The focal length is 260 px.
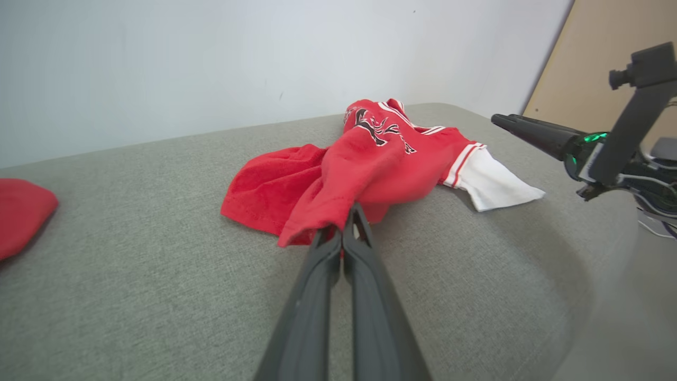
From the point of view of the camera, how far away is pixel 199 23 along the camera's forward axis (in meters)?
0.437

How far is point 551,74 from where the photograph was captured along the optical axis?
1070 millimetres

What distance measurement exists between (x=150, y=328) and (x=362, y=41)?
69.1 centimetres

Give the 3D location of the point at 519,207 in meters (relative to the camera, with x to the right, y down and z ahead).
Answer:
(0.233, 0.007, 0.315)

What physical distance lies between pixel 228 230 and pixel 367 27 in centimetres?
61.7

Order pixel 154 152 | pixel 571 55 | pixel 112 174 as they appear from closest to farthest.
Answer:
1. pixel 112 174
2. pixel 154 152
3. pixel 571 55

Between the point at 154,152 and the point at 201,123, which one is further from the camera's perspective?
the point at 201,123

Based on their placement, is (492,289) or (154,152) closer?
(492,289)

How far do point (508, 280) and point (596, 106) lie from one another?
4.218 feet

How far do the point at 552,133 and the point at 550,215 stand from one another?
5.48 inches

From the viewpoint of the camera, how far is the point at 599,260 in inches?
10.41

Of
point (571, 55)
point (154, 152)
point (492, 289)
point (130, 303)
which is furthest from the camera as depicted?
point (571, 55)

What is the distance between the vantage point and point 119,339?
0.490 ft

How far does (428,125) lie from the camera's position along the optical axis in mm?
519

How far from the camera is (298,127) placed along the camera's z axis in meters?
0.438

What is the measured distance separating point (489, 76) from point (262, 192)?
107.2 centimetres

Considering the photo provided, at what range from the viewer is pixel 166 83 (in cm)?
45.6

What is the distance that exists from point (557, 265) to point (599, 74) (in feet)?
4.051

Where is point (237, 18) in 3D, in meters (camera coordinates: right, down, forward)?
(-0.189, -0.347, 0.464)

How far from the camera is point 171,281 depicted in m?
0.181

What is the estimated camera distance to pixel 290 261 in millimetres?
209

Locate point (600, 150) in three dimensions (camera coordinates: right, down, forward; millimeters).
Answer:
(213, -42, 192)

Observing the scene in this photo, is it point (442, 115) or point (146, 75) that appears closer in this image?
point (146, 75)
